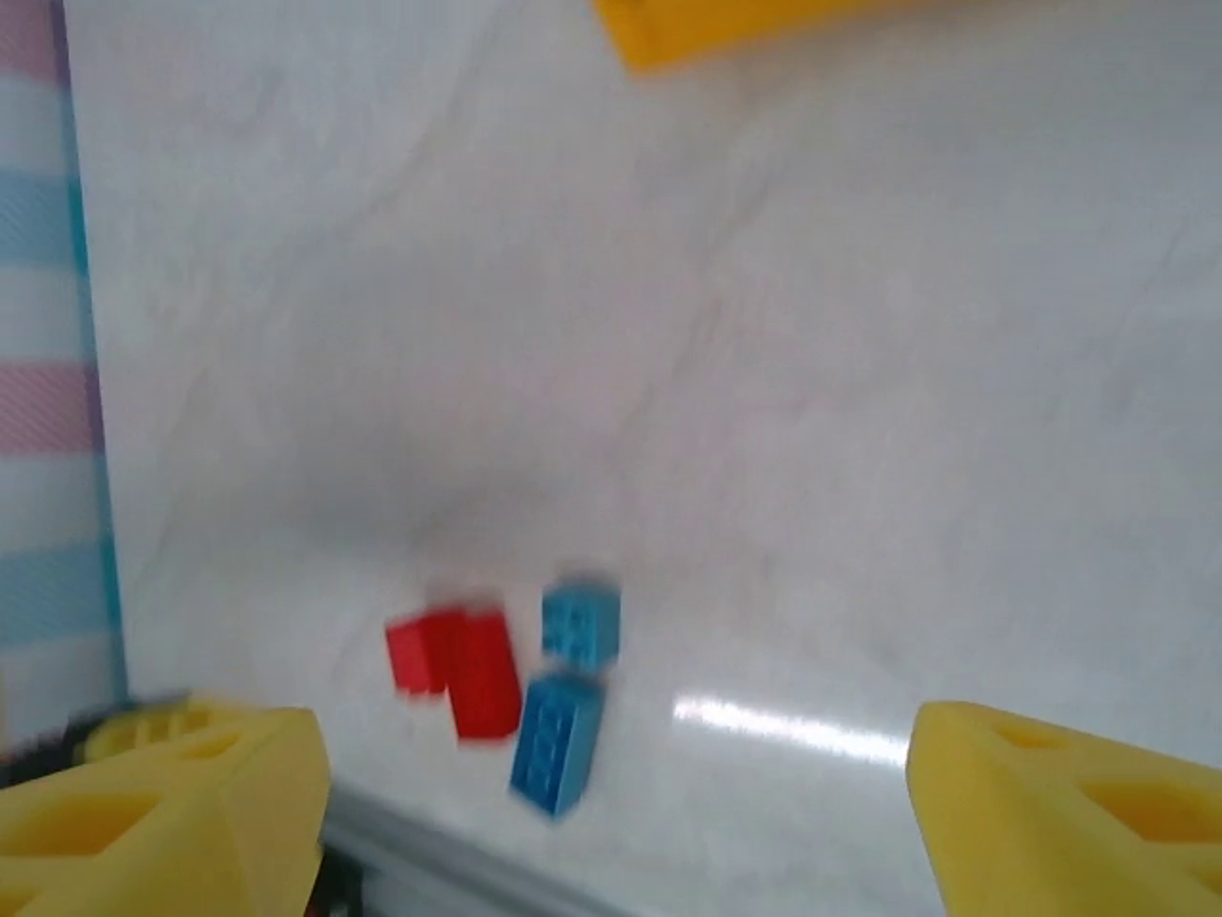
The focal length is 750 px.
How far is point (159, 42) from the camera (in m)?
0.562
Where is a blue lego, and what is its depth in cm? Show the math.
Pixel: (562, 715)
Opposite edges: (541, 808), (570, 672)
Apparent size = √((570 - 541)² + (808 - 672)²) = 139 px
True size ≈ 6.9 cm
Depth = focal length · true size / apparent size = 750 · 6.9 / 139 = 37.2 cm
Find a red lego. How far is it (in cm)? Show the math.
Pixel: (485, 688)
Opposite edges: (472, 617), (492, 738)
Apparent size = √((492 - 472)² + (738 - 617)²) = 123 px
True size ≈ 6.1 cm
Depth = focal length · true size / apparent size = 750 · 6.1 / 123 = 37.2 cm
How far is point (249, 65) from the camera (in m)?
0.493
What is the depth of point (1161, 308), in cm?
22.2
